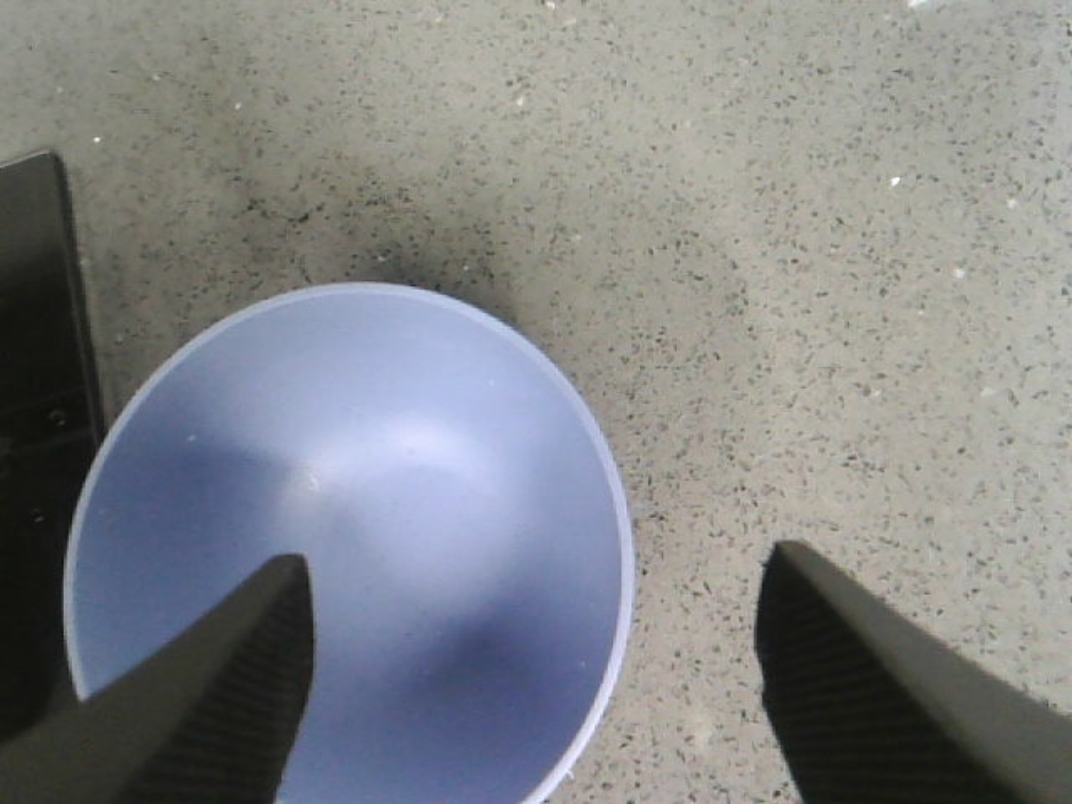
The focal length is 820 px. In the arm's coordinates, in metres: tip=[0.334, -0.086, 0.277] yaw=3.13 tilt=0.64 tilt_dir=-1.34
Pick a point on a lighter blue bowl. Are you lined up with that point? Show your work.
Lighter blue bowl: pixel (377, 431)
Spot straight below the gripper: (609, 602)
Gap right in the picture ~ -0.082 m
Gap up in the picture ~ 0.058 m
Picture right, in the arm's axes = (cos(yaw), sin(yaw)) = (cos(3.13), sin(3.13)) = (-1.000, 0.012)
Picture up, in the arm's axes = (-sin(yaw), cos(yaw)) = (-0.012, -1.000)
Move = gap right * picture right + gap up * picture up = -0.082 * (-1.000, 0.012) + 0.058 * (-0.012, -1.000) = (0.081, -0.059) m
New position = tip + move = (0.334, -0.086) + (0.081, -0.059) = (0.415, -0.145) m
Distance to move = sqrt(0.081**2 + (-0.059)**2) = 0.100 m
Lined up (within 0.02 m)? 0.100 >= 0.02, so no
